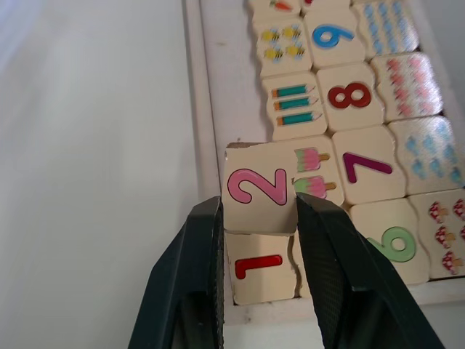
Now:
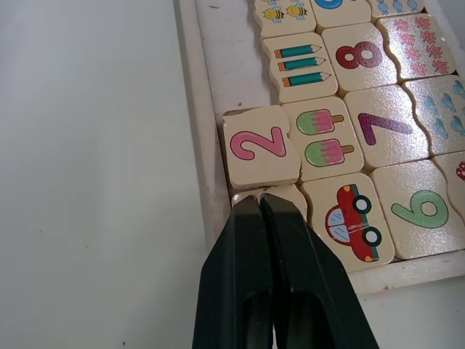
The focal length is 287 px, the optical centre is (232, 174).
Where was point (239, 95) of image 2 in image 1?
[239, 130]
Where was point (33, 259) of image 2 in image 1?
[66, 267]
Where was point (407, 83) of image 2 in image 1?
[392, 124]
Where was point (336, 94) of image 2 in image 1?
[324, 134]
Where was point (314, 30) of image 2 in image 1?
[310, 70]
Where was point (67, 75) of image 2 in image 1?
[93, 109]
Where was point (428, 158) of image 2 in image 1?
[404, 197]
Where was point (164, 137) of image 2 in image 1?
[172, 168]
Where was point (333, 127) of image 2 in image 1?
[319, 165]
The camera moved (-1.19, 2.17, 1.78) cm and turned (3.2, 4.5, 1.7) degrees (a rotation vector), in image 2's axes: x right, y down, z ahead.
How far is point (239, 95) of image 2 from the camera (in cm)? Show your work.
Match in image 1: (239, 130)
Lens distortion: small
Corrected for the turn = (239, 130) rotated by (-3.2, -4.5, -1.7) degrees = (215, 146)
Shift in y = 146 - 95 = 51 px
Pixels from centre = 146 - 174 = -28 px
Depth = (focal length * move down - pixels from centre * move ahead) / shift = (287 * 2.17 - (-28) * 1.78) / 51 = (622.79 - (-49.84)) / 51 = 672.63 / 51 = 13.2 cm
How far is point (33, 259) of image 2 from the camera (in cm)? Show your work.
Match in image 1: (66, 267)
Lens distortion: small
Corrected for the turn = (66, 267) rotated by (-3.2, -4.5, -1.7) degrees = (34, 296)
Shift in y = 296 - 259 = 37 px
Pixels from centre = 296 - 174 = 122 px
Depth = (focal length * move down - pixels from centre * move ahead) / shift = (287 * 2.17 - 122 * 1.78) / 37 = (622.79 - 217.16) / 37 = 405.63 / 37 = 11.0 cm
